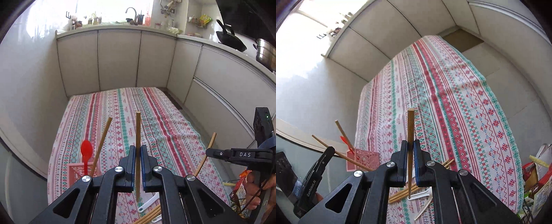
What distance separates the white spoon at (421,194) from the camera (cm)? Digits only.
22.0
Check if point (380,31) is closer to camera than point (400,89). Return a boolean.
false
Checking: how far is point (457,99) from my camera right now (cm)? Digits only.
25.2
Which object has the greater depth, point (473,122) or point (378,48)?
point (378,48)
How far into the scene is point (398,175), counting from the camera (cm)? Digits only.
6.8
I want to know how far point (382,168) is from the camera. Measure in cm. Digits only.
7.0
